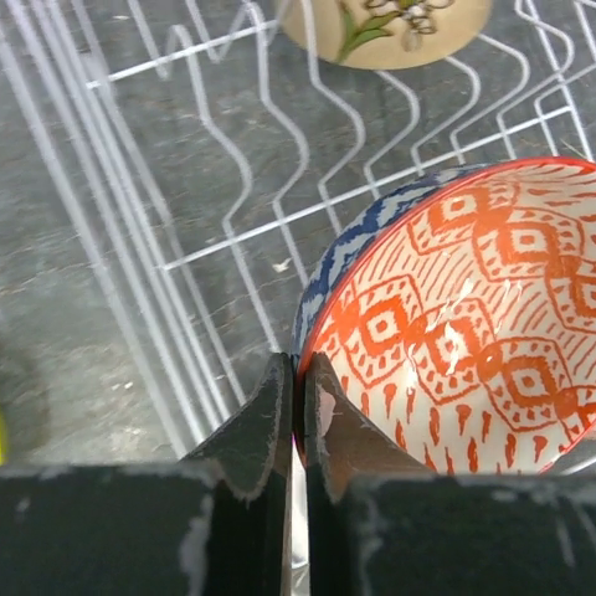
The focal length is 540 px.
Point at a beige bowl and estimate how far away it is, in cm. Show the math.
Location: (374, 34)
Edge pixels: (288, 34), (476, 34)
Size in the image = 476 − 288 = 188 px
True size ≈ 9.4 cm
Distance from the camera = focal length × true size ÷ size in the image = 540 × 9.4 ÷ 188 = 27.0 cm
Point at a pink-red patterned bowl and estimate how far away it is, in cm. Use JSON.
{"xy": [479, 303], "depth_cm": 19.2}
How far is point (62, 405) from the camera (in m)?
0.32
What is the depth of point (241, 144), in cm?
33.3
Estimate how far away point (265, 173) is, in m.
0.34
